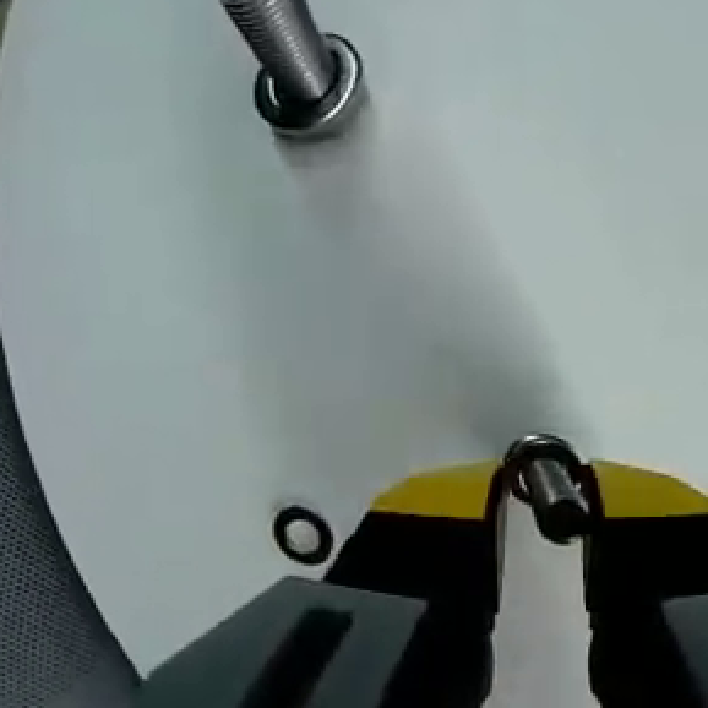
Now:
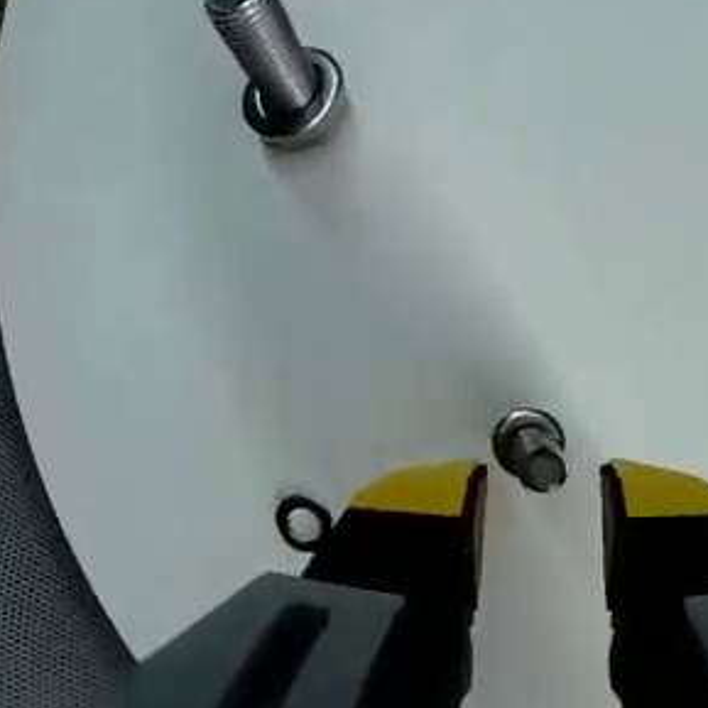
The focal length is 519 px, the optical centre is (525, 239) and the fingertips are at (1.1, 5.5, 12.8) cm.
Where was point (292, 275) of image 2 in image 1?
[302, 274]
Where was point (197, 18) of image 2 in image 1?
out of view
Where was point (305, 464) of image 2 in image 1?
[305, 472]
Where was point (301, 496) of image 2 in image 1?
[300, 507]
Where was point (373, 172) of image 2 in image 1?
[391, 166]
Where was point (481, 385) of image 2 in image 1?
[493, 396]
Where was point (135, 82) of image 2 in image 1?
[145, 60]
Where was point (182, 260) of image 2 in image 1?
[187, 253]
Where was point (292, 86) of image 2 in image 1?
[308, 76]
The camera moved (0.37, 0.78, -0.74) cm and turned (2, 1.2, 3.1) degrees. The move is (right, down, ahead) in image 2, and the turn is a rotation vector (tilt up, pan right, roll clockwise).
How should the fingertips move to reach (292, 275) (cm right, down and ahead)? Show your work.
In image 1: (302, 274)
Lens distortion: noticeable, but triangulation still works here
Without the rotation = (302, 274) rotated by (-2, -1.2, -3.1) degrees = (291, 305)
Parallax in y = 305 − 275 = 30 px
Pixels from centre = 305 − 239 = 66 px
Depth = (focal length × move down − pixels from centre × move ahead) / parallax = (519 × 0.78 − 66 × (-0.74)) / 30 = (404.82 − (-48.84)) / 30 = 453.66 / 30 = 15.1 cm
Right of the camera ≈ -7.3 cm
Down from the camera ≈ 1.1 cm
Offset = (right, down, depth) − fingertips = (-7.3, 1.1, 15.1) − (1.1, 5.5, 12.8) = (-8.4, -4.4, 2.3) cm
Between the fingers? no
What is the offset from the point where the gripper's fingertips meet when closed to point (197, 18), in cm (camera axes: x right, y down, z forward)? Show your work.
In image 1: out of view, so can't triangulate
Estimated depth ≈ 18.5 cm
Right of the camera ≈ -14.9 cm
Down from the camera ≈ -10.1 cm
Offset = (right, down, depth) − fingertips = (-14.9, -10.1, 18.5) − (1.1, 5.5, 12.8) = (-16.0, -15.6, 5.7) cm
Between the fingers? no
